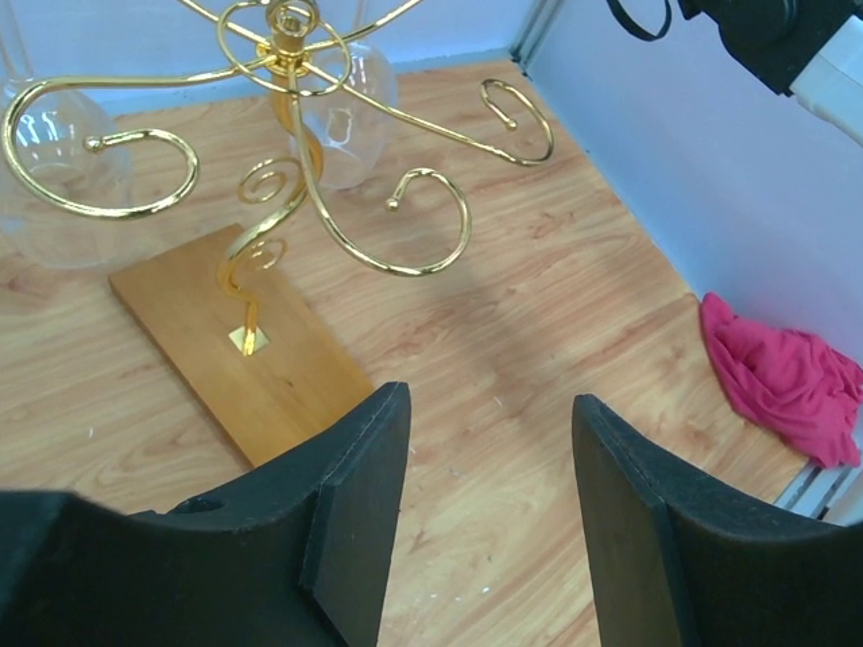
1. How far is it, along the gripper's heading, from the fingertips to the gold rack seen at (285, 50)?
17.0 cm
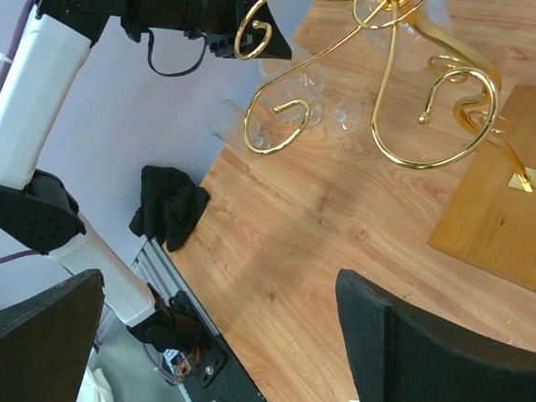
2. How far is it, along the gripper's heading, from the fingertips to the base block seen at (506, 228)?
19.1 cm
